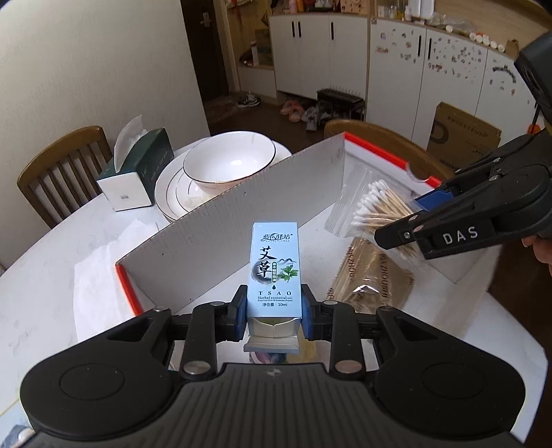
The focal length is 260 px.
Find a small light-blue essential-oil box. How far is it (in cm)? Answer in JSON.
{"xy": [275, 277], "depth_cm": 14.2}
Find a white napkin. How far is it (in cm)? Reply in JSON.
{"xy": [100, 305], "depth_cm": 27.2}
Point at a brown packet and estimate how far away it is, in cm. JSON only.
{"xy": [368, 282], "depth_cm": 21.6}
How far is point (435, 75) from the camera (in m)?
1.152
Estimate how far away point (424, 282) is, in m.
0.256
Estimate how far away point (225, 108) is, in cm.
252.5
